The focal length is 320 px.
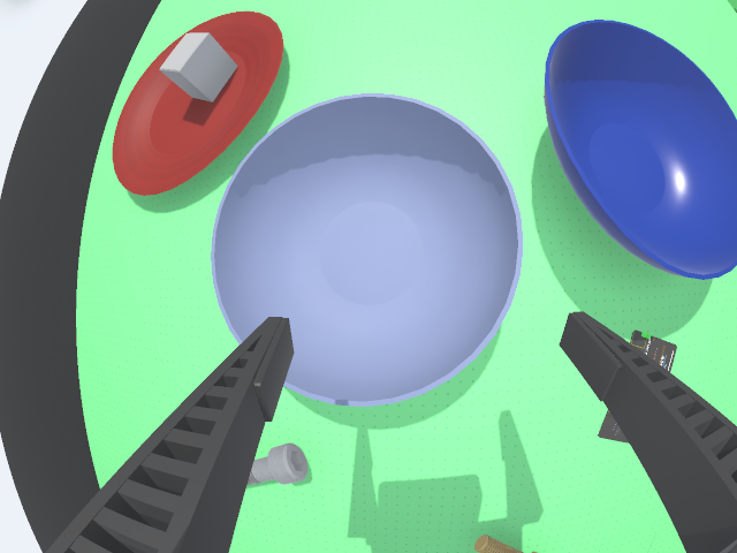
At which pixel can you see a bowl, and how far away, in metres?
(370,247), 0.226 metres

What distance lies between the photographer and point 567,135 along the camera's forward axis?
0.194 m

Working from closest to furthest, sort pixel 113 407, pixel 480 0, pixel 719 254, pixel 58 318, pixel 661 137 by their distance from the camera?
pixel 719 254, pixel 661 137, pixel 480 0, pixel 113 407, pixel 58 318

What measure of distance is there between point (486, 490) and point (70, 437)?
7.715ft

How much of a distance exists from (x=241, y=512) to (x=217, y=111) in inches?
15.31

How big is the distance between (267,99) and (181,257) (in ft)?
0.552

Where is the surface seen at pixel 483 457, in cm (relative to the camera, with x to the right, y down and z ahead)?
(8.3, 13.1, 19.9)

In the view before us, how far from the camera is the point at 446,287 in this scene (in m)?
0.207

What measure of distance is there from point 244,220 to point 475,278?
157 millimetres

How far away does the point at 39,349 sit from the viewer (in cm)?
135.5

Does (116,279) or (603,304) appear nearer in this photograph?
(603,304)

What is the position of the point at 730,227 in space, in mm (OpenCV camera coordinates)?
(268, -36, 129)

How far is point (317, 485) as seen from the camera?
22.0 cm

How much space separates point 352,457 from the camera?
21.7 centimetres

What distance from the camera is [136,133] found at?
290mm

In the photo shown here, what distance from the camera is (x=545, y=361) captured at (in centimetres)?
19.8

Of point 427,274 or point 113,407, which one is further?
point 113,407

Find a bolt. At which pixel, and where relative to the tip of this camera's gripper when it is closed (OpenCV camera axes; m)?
[280,466], offset (-0.084, 0.116, 0.099)

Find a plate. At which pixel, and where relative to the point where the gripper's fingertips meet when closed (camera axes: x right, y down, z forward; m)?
(190, 126), offset (-0.207, -0.175, 0.180)

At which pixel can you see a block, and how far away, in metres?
[199, 66], 0.233 metres

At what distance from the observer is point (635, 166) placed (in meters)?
0.190
